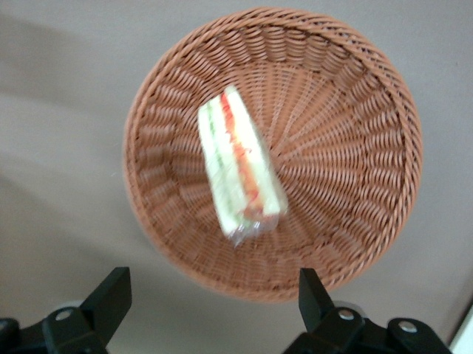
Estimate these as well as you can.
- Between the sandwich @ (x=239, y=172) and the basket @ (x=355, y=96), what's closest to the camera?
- The sandwich
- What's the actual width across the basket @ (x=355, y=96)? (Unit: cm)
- Roughly 28.9 centimetres
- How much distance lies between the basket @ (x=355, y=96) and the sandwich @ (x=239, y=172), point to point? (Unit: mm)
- Roughly 155 millimetres
